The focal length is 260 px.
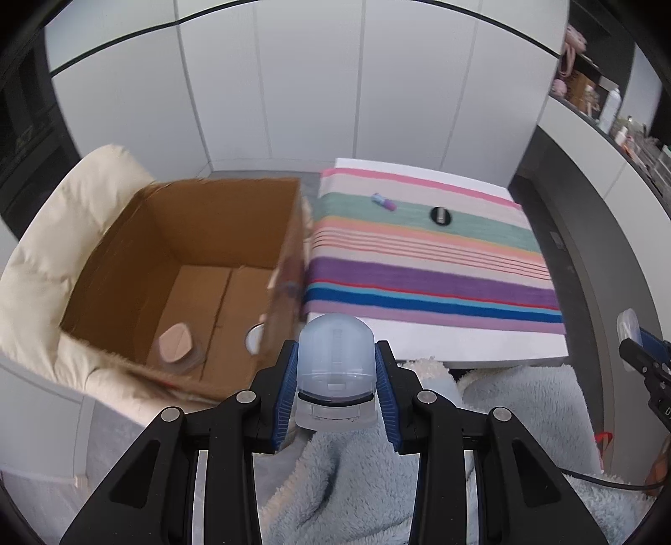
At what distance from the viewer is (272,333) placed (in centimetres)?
23.6

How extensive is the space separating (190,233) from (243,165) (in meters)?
1.16

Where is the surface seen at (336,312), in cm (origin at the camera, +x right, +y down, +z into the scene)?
(0.4, 4.5, 41.2)

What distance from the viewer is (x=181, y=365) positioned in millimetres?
352

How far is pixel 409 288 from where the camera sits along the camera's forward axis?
17.22 inches

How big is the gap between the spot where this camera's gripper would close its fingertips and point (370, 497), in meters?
0.18

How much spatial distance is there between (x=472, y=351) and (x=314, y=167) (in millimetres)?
1271

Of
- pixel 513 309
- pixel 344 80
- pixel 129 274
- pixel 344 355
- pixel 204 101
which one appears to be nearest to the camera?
pixel 344 355

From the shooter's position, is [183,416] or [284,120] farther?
[284,120]

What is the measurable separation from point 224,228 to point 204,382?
0.26 m

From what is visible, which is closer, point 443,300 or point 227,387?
point 227,387

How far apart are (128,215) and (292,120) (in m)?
1.06

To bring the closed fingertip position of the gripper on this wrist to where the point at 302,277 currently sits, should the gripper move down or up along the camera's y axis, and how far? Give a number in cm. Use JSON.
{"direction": "up", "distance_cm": 4.5}

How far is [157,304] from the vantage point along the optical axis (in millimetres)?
422

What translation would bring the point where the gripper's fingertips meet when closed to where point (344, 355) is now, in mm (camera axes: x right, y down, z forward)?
(5, -3, -19)

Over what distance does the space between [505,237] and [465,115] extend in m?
0.80

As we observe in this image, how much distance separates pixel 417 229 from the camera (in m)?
0.52

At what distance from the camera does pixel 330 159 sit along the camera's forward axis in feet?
4.18

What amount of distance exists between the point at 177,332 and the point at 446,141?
1.32 metres

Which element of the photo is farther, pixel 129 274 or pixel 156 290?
pixel 156 290

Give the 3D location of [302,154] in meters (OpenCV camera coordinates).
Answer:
(-0.169, -0.700, 1.264)

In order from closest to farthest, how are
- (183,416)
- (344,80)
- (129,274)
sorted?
(183,416) < (129,274) < (344,80)

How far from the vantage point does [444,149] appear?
1.09 m

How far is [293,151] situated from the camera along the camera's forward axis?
125.8 centimetres

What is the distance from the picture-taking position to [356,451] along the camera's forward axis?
225 millimetres

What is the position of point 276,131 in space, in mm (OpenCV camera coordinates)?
(-299, -798, 1153)

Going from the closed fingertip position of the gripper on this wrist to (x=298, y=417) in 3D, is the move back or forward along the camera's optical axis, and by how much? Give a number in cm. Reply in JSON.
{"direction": "back", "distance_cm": 2.2}
